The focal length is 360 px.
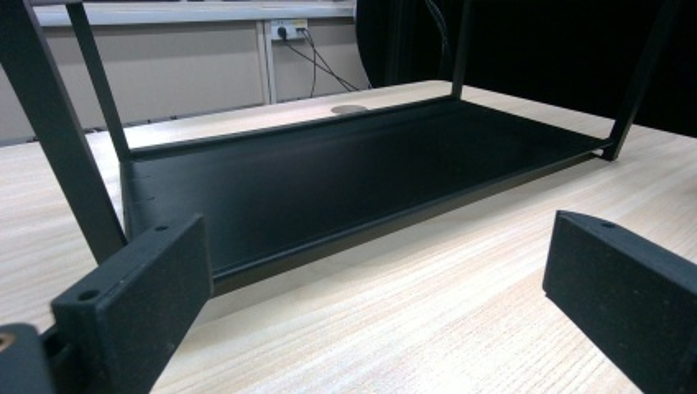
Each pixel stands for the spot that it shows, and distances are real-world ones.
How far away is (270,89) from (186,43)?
1.115 feet

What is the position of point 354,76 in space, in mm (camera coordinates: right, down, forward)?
(28, -559, 1641)

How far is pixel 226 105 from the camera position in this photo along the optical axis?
141.2 centimetres

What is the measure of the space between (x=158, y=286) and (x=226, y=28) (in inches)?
55.88

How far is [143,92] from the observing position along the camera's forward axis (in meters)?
1.266

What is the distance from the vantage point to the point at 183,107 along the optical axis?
4.407 ft

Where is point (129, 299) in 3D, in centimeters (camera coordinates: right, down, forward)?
(-3.8, 1.8, 6.1)

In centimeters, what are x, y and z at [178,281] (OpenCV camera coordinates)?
(-3.6, 1.8, 7.6)

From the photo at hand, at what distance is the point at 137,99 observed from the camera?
1.266m

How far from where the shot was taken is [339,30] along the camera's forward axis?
1507 mm

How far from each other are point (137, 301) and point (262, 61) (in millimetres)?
1467

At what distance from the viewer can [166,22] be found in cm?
119.8

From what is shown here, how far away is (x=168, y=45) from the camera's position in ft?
4.059

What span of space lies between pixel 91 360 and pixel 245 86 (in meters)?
1.478

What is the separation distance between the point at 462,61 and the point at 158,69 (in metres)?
1.175

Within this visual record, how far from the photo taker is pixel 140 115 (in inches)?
50.92

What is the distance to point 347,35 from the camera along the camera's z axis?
1535mm
